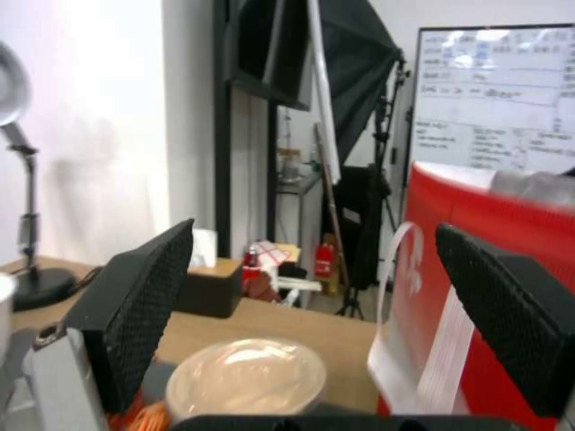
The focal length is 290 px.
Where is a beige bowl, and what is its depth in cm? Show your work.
Location: (252, 376)
Opposite edges: (168, 383), (325, 373)
Span in pixels = √((325 − 168)² + (383 − 373)²) = 157 px
True span ≈ 21.6 cm
Depth = focal length × true span / span in pixels = 290 × 21.6 / 157 = 39.9 cm
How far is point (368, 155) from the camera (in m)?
2.409
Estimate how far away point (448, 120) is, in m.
1.993
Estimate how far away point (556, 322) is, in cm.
6.9
